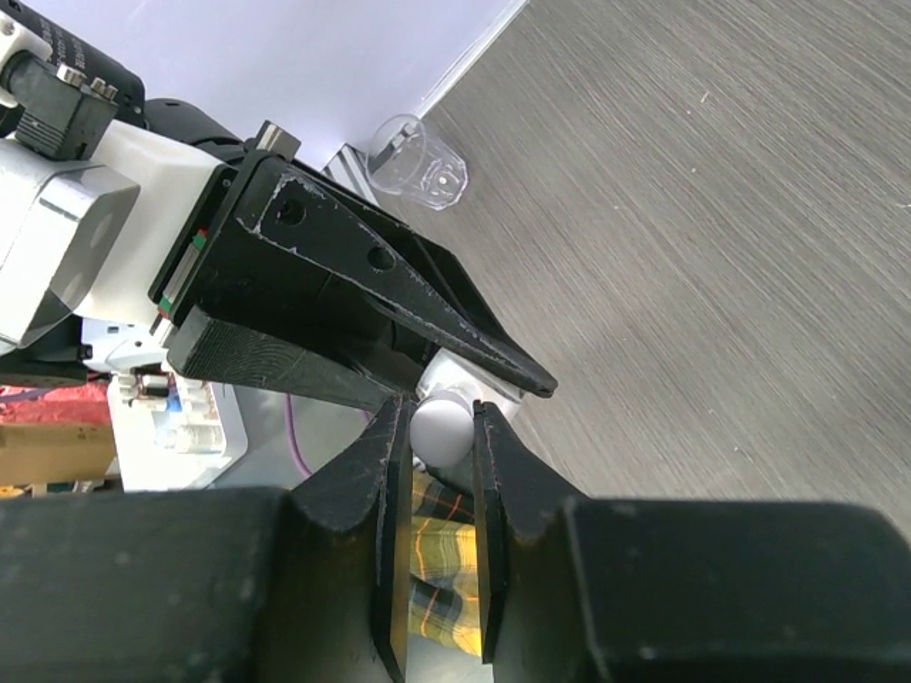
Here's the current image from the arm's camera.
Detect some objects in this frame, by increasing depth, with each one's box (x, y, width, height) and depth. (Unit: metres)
clear plastic cup: [366, 115, 102, 96], 0.606 m
white tray: [108, 383, 140, 109], 0.874 m
cardboard box: [0, 424, 117, 61], 2.190 m

